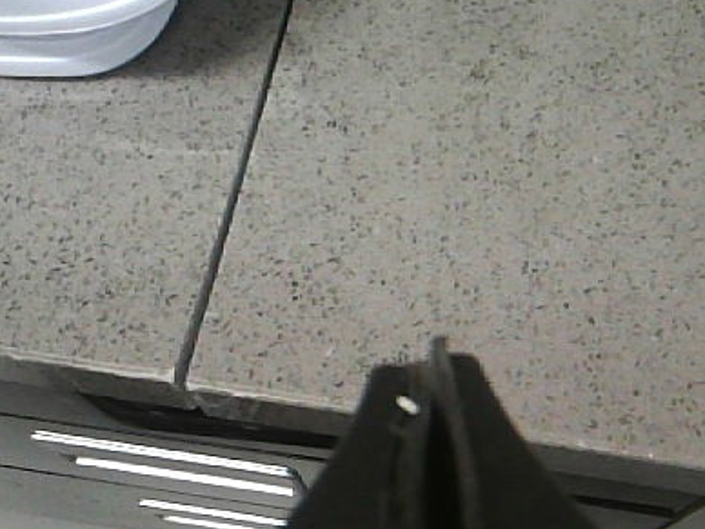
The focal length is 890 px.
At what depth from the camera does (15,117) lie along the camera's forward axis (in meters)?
0.361

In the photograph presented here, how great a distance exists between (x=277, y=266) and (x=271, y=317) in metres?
0.020

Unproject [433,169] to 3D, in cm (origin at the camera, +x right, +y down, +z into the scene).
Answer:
(3.1, -3.6, 34.1)

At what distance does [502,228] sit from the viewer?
0.329 meters

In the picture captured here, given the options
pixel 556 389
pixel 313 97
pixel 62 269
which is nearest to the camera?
pixel 556 389

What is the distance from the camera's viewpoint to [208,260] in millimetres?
331

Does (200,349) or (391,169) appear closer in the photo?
(200,349)

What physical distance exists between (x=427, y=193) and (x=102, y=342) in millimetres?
127

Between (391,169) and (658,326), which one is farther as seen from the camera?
(391,169)

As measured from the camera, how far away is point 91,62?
355 millimetres

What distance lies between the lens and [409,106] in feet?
1.160

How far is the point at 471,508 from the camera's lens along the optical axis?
0.264 feet

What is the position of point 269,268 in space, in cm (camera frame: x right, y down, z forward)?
(-3.0, 0.1, 32.9)

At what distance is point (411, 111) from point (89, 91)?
0.426 feet

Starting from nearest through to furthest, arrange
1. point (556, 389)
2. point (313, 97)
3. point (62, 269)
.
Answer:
point (556, 389) < point (62, 269) < point (313, 97)

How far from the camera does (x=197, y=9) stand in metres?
0.380

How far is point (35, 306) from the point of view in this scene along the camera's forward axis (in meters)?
0.328

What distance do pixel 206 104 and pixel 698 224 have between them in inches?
7.73

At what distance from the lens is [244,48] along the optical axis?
0.370 m

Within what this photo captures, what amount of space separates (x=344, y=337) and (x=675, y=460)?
11.6 centimetres

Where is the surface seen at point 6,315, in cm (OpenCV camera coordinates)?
(-12.1, 1.7, 32.7)

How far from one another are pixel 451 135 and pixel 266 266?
8.9 cm
